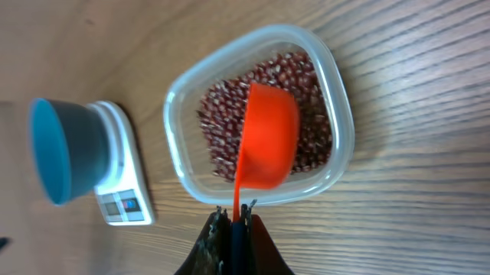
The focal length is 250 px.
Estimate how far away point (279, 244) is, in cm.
26.1
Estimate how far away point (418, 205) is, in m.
0.18
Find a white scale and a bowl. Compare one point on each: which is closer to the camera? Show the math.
White scale: at (121, 193), depth ≈ 41.6 cm
Bowl: at (276, 38), depth ≈ 16.3 cm
Compare the depths: 16.3 < 41.6
Closer: bowl
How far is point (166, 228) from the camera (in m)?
0.39
